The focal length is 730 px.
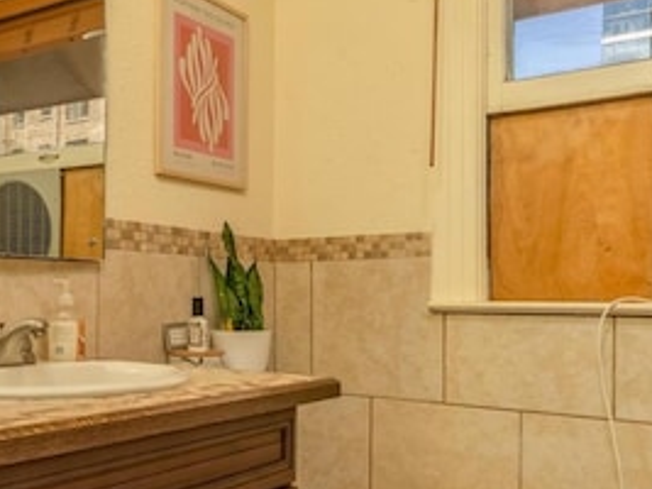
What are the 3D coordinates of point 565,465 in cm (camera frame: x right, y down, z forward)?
(56, 55, 197)

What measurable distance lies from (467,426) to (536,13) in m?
1.11

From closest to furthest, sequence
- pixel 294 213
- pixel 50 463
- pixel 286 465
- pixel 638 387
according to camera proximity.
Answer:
pixel 50 463 → pixel 286 465 → pixel 638 387 → pixel 294 213

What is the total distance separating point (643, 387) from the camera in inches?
75.6

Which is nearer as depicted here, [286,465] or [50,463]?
[50,463]

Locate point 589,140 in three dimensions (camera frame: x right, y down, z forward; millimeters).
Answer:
(630, -256, 2060)

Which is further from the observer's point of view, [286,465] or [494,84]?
[494,84]

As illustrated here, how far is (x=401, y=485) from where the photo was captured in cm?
212

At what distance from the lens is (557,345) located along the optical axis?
2.00 meters

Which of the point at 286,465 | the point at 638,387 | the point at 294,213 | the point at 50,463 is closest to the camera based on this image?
the point at 50,463

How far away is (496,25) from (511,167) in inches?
15.0

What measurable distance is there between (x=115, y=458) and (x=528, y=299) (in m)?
1.41

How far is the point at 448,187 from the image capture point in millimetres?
2141

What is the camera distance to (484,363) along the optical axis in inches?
81.0

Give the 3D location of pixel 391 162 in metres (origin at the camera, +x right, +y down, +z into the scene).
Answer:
(0.17, -0.23, 2.20)

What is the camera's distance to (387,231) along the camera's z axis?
86.3 inches

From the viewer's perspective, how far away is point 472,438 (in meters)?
2.06

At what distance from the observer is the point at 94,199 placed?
163 centimetres

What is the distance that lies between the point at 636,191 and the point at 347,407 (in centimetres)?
92

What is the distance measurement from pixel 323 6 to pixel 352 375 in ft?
3.67

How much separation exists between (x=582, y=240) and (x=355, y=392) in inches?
28.0

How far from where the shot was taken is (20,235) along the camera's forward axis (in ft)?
4.70

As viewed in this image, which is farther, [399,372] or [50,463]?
[399,372]
